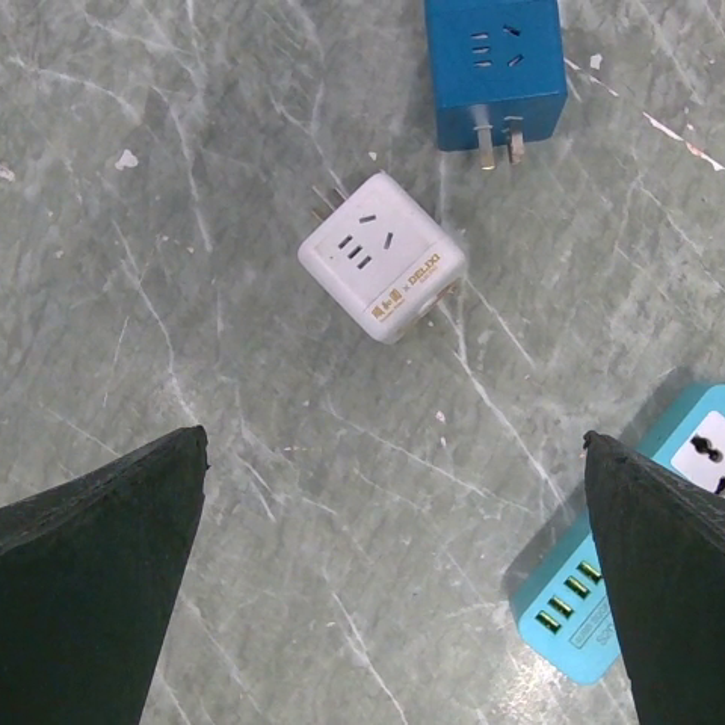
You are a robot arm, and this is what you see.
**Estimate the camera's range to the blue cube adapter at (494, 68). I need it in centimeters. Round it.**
It's about 29 cm away.

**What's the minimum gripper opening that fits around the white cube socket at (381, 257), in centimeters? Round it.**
It measures about 6 cm.

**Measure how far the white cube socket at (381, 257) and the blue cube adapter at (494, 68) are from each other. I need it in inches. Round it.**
Roughly 4 in in a straight line.

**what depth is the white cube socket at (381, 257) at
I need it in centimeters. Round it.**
About 29 cm from the camera.

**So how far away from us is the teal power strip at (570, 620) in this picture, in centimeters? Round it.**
About 31 cm from the camera.

